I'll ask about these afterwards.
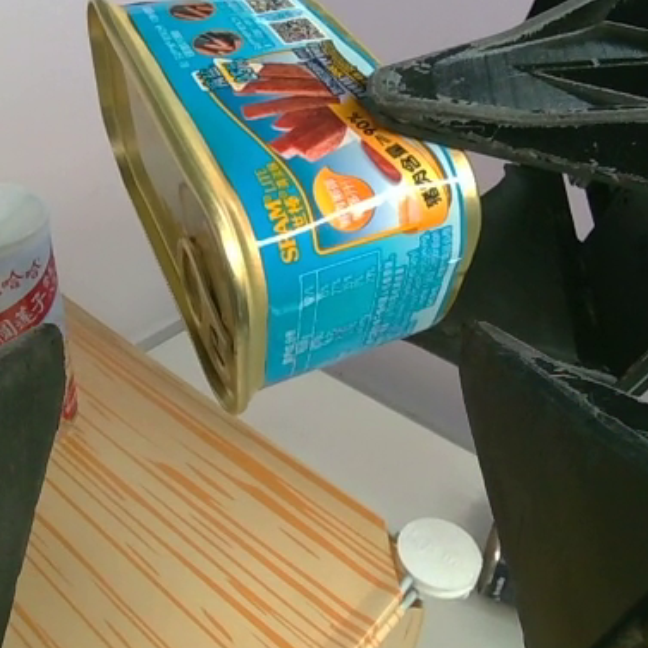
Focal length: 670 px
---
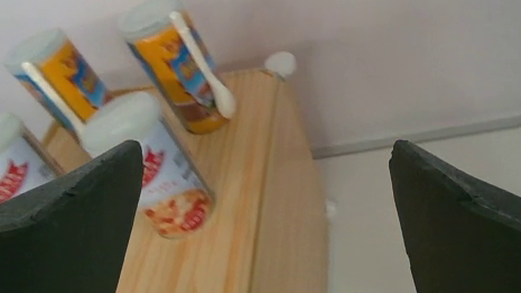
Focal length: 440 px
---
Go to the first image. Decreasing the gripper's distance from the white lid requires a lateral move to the right.
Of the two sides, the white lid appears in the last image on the left.
